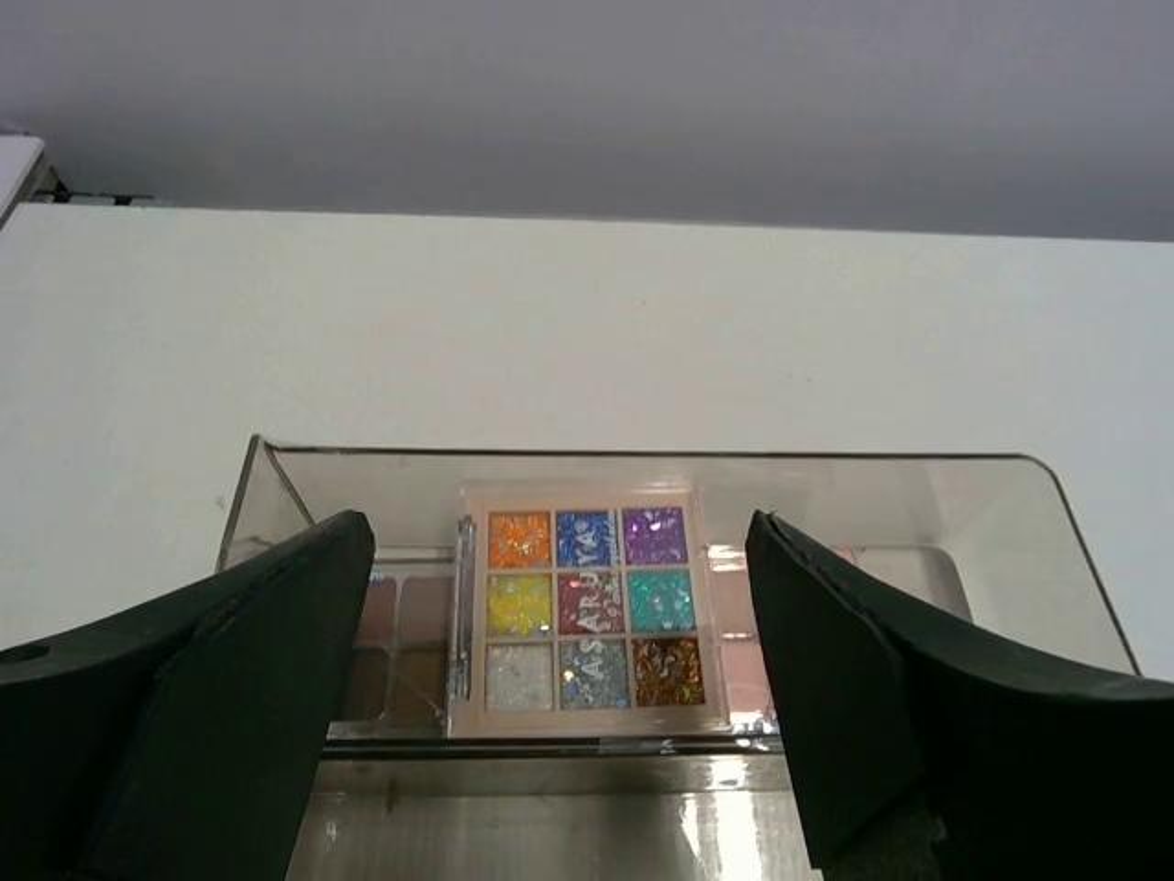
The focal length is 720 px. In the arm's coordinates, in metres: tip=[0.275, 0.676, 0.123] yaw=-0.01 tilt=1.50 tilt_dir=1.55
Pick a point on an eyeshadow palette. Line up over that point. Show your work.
Eyeshadow palette: pixel (589, 623)
Spot straight below the gripper: (550, 623)
Offset right in the picture ~ 0.010 m
Offset up in the picture ~ 0.000 m
Picture right, in the arm's axes = (cos(yaw), sin(yaw)) = (cos(-0.01), sin(-0.01)) = (1.000, -0.010)
Picture up, in the arm's axes = (-sin(yaw), cos(yaw)) = (0.010, 1.000)
Move = offset right * picture right + offset up * picture up = 0.010 * (1.000, -0.010) + 0.000 * (0.010, 1.000) = (0.010, 0.000) m
Target = tip + move = (0.275, 0.676) + (0.010, 0.000) = (0.285, 0.676) m
Length of the move = sqrt(0.010**2 + 0.000**2) = 0.010 m
Lined up before the move (within 0.02 m)? 0.010 < 0.02, so yes
